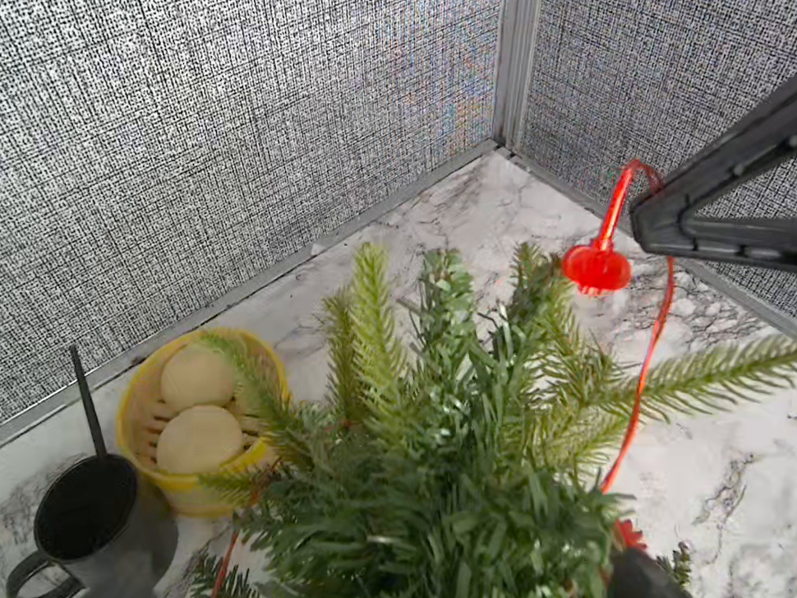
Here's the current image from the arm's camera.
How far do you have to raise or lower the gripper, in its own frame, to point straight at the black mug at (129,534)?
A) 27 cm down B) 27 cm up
A
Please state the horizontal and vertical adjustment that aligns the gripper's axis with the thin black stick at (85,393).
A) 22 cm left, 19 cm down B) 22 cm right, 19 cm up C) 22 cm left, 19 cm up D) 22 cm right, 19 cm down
A
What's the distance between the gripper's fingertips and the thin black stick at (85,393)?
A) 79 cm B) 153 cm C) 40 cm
C
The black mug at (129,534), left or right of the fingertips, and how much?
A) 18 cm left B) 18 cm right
A
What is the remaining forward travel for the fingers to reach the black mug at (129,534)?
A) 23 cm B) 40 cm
A
